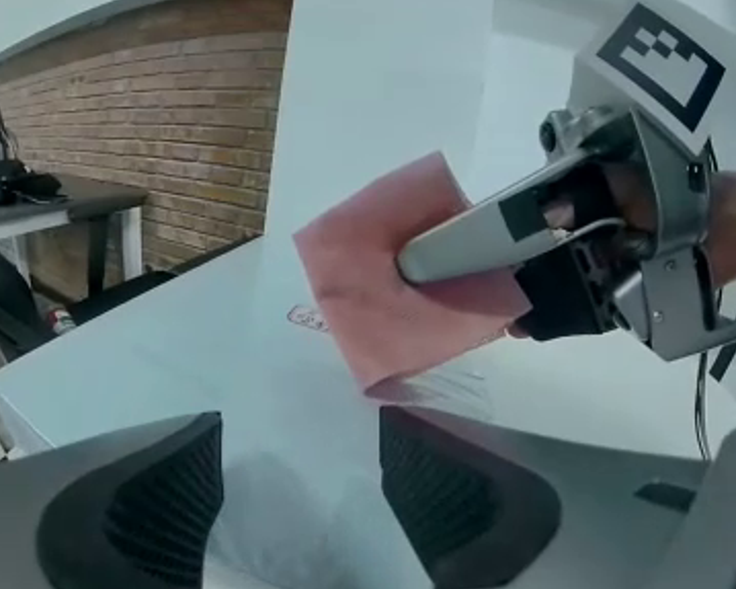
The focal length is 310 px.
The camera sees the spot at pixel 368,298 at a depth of 179 millimeters.
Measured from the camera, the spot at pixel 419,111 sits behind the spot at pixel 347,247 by 379 millimeters.
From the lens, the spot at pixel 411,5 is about 477 millimeters away.
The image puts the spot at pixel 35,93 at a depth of 797 millimeters.
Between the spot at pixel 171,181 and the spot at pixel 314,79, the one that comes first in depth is the spot at pixel 314,79.
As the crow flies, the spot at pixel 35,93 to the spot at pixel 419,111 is 1855 millimeters.
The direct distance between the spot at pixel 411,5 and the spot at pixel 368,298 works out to 651 millimeters.
